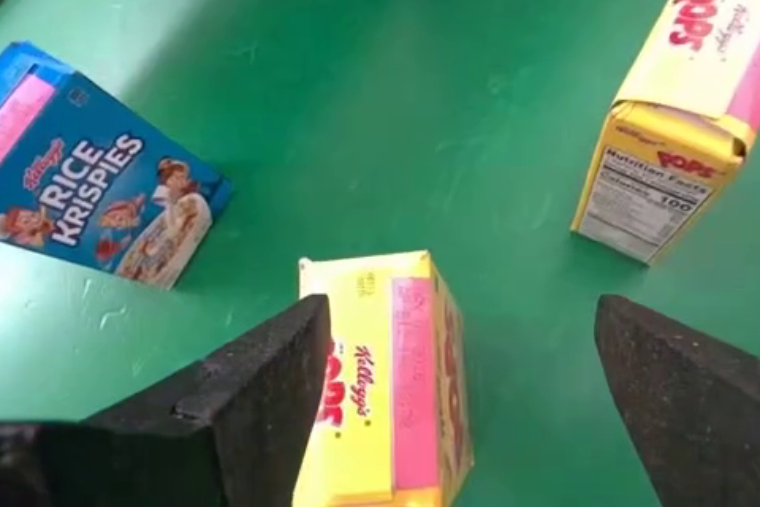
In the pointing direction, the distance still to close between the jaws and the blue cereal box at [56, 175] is 10.5 centimeters.
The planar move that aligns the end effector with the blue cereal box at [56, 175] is 15.8 centimeters to the left and 0.4 centimeters up.
